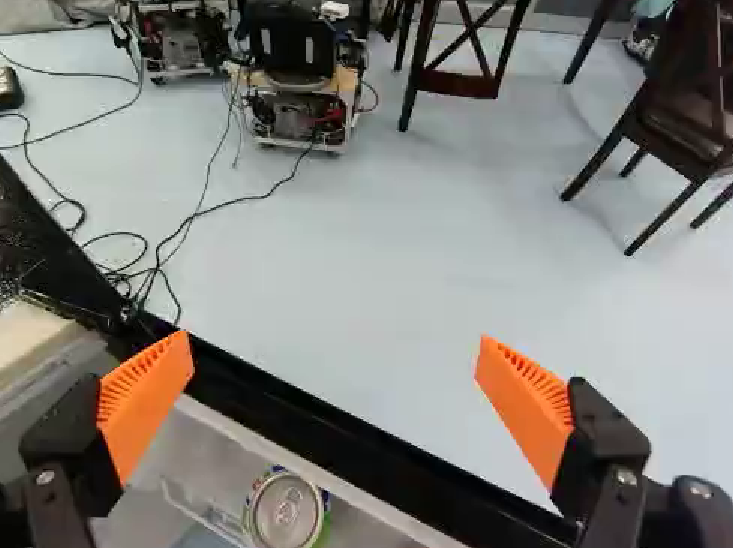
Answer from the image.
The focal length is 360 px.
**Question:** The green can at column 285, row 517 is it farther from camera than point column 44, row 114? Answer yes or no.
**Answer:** No

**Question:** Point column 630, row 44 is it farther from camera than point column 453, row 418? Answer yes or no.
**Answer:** Yes

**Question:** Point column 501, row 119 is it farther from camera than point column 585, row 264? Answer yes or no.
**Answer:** Yes

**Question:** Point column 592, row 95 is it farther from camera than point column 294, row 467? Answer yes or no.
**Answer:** Yes

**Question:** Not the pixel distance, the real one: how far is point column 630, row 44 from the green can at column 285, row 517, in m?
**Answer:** 3.75 m

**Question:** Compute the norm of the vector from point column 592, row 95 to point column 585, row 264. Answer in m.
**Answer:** 1.51 m

